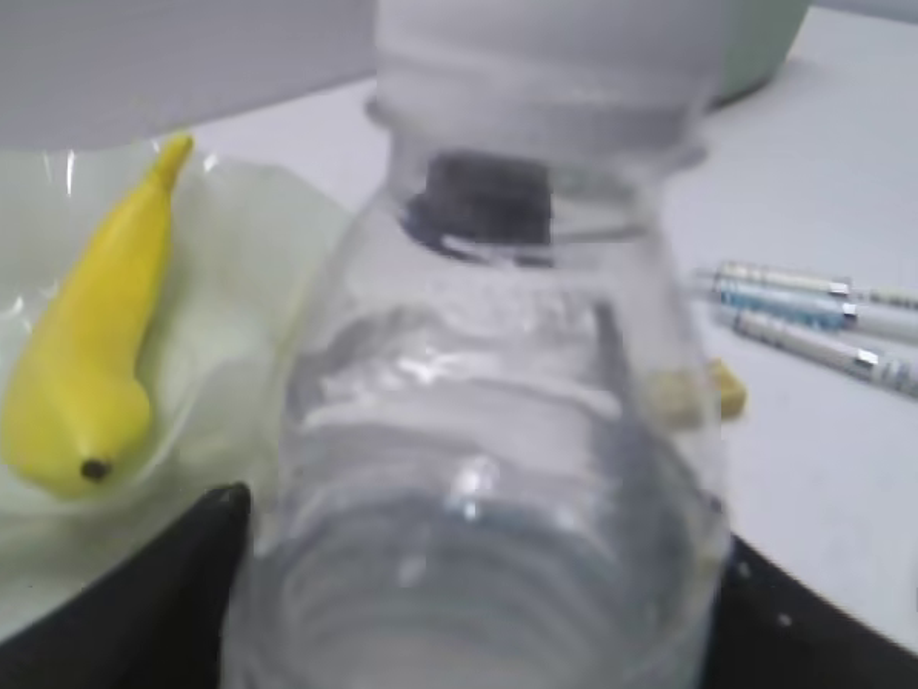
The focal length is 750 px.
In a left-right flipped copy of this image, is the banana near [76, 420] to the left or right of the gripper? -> right
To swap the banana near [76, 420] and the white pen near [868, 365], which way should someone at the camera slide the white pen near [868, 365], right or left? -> left
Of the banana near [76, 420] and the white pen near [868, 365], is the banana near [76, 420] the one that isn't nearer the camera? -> no
